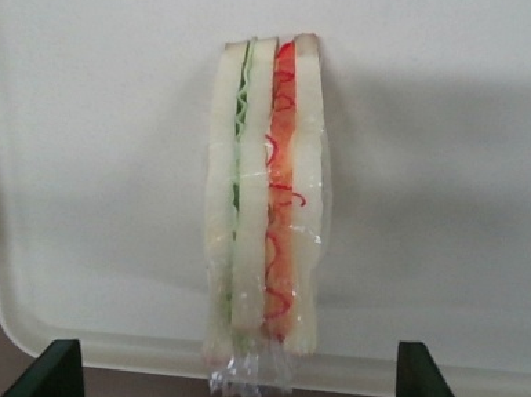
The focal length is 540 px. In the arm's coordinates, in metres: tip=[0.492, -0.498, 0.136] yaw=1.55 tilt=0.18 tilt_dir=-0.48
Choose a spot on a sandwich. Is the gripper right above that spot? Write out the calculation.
Sandwich: at (265, 211)
Where the gripper would land: (260, 276)
Offset right in the picture: about 0.001 m
Offset up in the picture: about 0.020 m
Picture right, in the arm's axes = (cos(yaw), sin(yaw)) = (cos(1.55), sin(1.55)) = (0.021, 1.000)
Picture up, in the arm's axes = (-sin(yaw), cos(yaw)) = (-1.000, 0.021)
Move = offset right * picture right + offset up * picture up = 0.001 * (0.021, 1.000) + 0.020 * (-1.000, 0.021) = (-0.020, 0.001) m
New position = tip + move = (0.492, -0.498) + (-0.020, 0.001) = (0.472, -0.497) m
Length of the move = sqrt((-0.020)^2 + 0.001^2) = 0.02002 m
Lined up (within 0.02 m)? 0.02002 >= 0.02, so no
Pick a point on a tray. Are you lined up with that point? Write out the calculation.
Tray: at (501, 113)
Where the gripper would land: (260, 276)
Offset right in the picture: about 0.111 m
Offset up in the picture: about 0.045 m
Picture right, in the arm's axes = (cos(yaw), sin(yaw)) = (cos(1.55), sin(1.55)) = (0.021, 1.000)
Picture up, in the arm's axes = (-sin(yaw), cos(yaw)) = (-1.000, 0.021)
Move = offset right * picture right + offset up * picture up = 0.111 * (0.021, 1.000) + 0.045 * (-1.000, 0.021) = (-0.043, 0.112) m
New position = tip + move = (0.492, -0.498) + (-0.043, 0.112) = (0.449, -0.386) m
Length of the move = sqrt((-0.043)^2 + 0.112^2) = 0.120 m
Lined up (within 0.02 m)? 0.120 >= 0.02, so no
